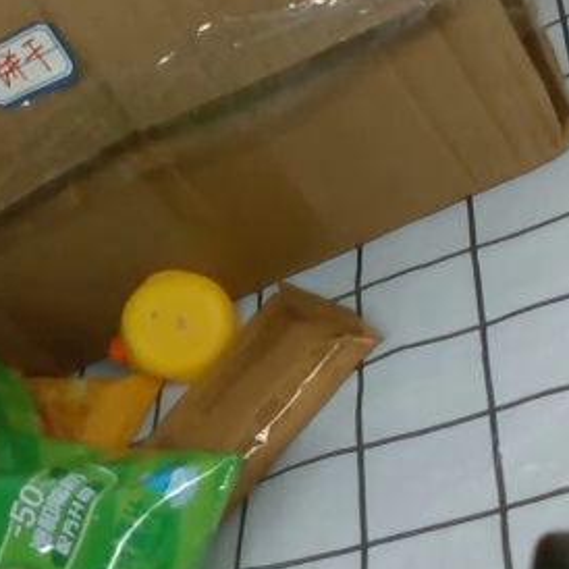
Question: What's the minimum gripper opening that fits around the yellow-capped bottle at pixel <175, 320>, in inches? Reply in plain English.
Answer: The real width of the yellow-capped bottle at pixel <175, 320> is roughly 2.0 in.

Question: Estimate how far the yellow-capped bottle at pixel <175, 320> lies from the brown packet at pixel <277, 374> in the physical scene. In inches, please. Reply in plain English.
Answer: The 3D distance between the brown packet at pixel <277, 374> and the yellow-capped bottle at pixel <175, 320> comes to 2.3 in.

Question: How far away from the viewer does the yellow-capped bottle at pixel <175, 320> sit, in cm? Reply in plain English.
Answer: The range from the camera to the yellow-capped bottle at pixel <175, 320> is 52.0 cm.

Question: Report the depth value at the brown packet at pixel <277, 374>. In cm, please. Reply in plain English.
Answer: The range from the camera to the brown packet at pixel <277, 374> is 47.9 cm.

